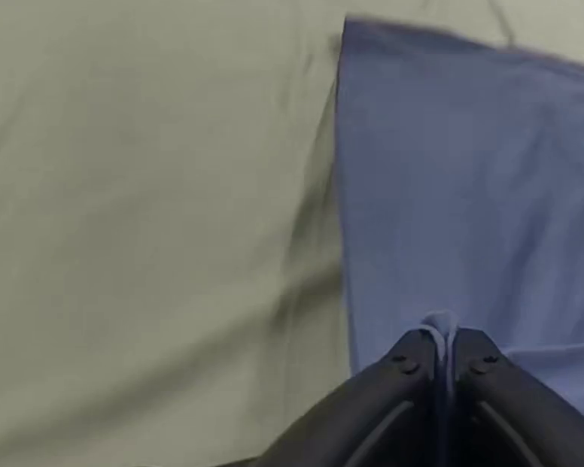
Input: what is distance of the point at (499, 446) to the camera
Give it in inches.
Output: 3.0
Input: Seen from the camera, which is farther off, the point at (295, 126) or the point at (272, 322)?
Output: point at (295, 126)
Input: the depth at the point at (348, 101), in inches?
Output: 12.9
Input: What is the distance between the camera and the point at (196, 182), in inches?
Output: 11.5
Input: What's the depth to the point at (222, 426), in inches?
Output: 7.8
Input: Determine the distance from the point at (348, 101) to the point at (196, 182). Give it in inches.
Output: 5.3
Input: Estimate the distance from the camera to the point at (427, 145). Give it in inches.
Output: 11.5
